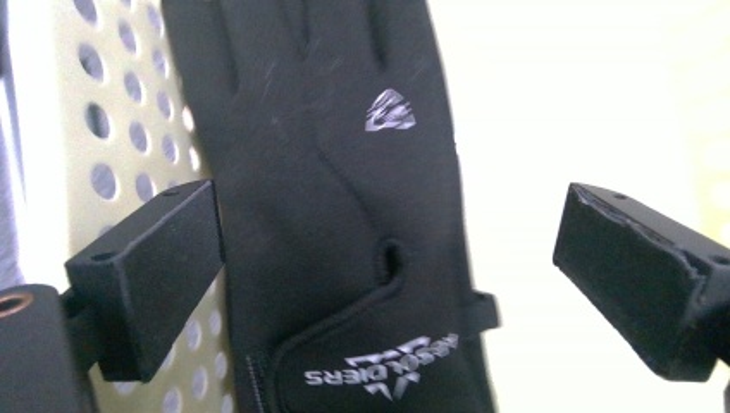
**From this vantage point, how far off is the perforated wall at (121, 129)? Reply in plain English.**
I'd say 99 mm.

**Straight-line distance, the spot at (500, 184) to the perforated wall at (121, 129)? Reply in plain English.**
Best guess: 131 mm.

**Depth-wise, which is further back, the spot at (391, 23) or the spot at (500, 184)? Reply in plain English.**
Farther: the spot at (500, 184)

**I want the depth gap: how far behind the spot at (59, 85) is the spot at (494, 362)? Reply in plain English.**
Close to 63 mm.

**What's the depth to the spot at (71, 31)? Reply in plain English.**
Depth: 88 mm.

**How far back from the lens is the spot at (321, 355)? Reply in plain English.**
Depth: 114 mm.

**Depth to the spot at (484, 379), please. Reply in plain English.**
133 mm, roughly.

